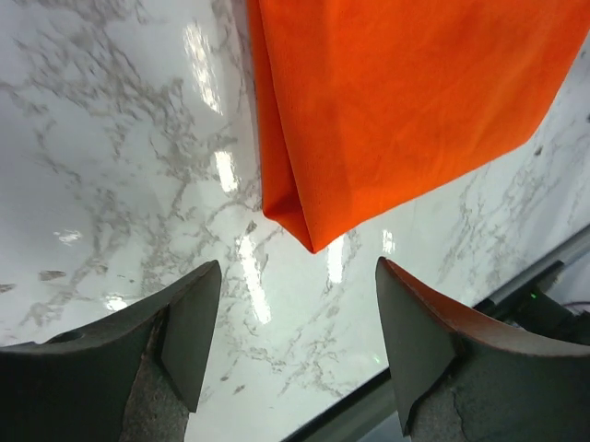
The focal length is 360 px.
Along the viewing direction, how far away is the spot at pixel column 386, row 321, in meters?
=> 0.132 m from the camera.
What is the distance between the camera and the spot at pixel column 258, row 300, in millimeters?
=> Estimated at 231 mm.
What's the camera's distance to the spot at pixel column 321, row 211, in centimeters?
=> Estimated at 17.2 cm.
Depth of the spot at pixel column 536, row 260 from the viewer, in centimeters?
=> I'd say 52.6 cm.
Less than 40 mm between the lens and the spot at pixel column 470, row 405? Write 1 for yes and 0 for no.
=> 0
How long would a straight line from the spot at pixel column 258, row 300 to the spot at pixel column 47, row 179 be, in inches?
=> 5.4 in
